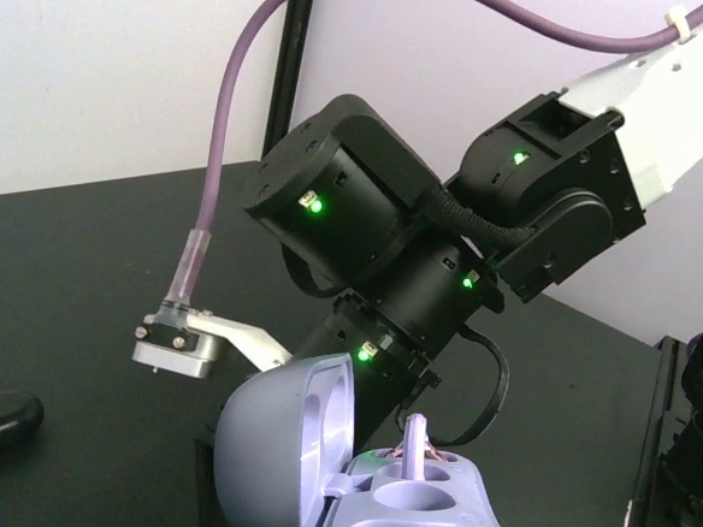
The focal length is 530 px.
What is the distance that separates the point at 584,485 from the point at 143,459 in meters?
0.338

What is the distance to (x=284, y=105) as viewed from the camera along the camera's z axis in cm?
94.5

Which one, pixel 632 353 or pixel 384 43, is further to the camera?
pixel 384 43

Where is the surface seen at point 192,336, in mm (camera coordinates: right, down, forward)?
(-74, 34, 257)

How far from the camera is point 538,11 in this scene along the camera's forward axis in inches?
26.80

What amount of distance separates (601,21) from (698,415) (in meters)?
0.504

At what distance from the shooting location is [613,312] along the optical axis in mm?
716

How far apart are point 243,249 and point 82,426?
305mm

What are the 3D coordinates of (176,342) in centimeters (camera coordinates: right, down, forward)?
(-8.1, 3.7, 25.4)

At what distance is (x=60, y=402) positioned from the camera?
0.382 m

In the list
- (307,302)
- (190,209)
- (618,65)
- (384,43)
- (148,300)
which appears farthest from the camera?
(384,43)

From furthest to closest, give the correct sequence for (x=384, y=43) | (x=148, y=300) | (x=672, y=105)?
1. (x=384, y=43)
2. (x=148, y=300)
3. (x=672, y=105)

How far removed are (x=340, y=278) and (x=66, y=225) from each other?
47.7 centimetres

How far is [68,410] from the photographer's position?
378 millimetres

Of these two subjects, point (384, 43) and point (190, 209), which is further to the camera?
point (384, 43)

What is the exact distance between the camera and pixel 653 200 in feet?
0.750

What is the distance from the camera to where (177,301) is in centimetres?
25.9

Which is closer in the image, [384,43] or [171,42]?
[171,42]

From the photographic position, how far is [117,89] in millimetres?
709

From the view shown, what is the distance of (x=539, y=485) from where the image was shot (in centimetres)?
40.7

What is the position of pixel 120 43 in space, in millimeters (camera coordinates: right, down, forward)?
(-286, -275, 685)

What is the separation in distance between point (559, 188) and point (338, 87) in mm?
733

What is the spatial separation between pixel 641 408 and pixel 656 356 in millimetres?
139
